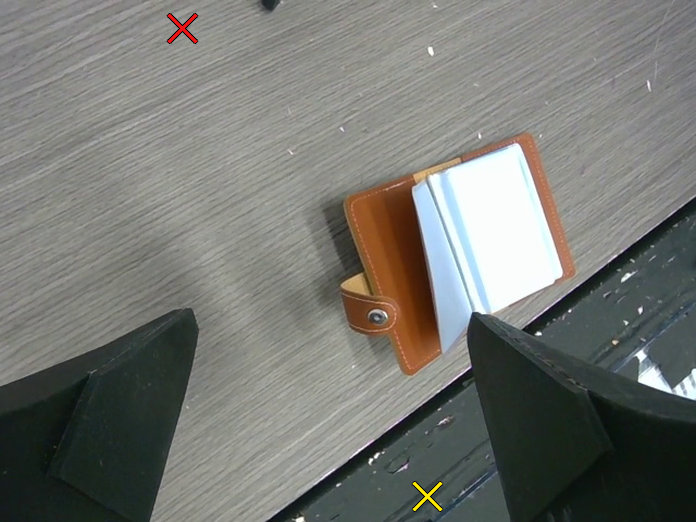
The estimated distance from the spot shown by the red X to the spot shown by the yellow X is 0.310m.
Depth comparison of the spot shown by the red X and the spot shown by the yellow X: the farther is the spot shown by the yellow X.
